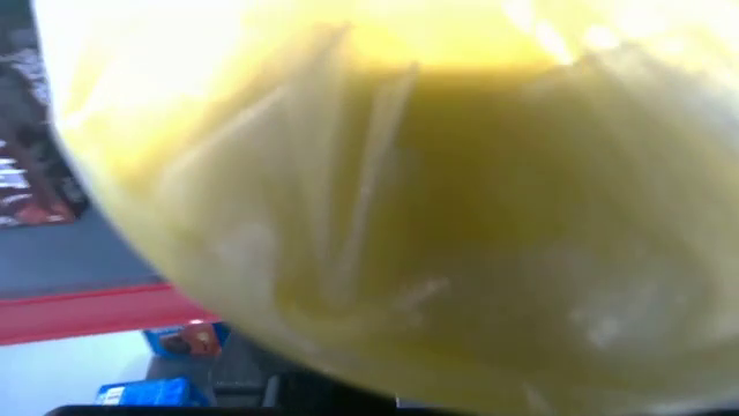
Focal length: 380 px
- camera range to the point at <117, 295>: 11.9 inches
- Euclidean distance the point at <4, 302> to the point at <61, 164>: 4.9 inches
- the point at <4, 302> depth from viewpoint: 11.6 inches
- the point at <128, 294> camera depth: 12.0 inches
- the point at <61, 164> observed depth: 13.4 inches
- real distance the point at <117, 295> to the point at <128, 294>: 0.4 inches
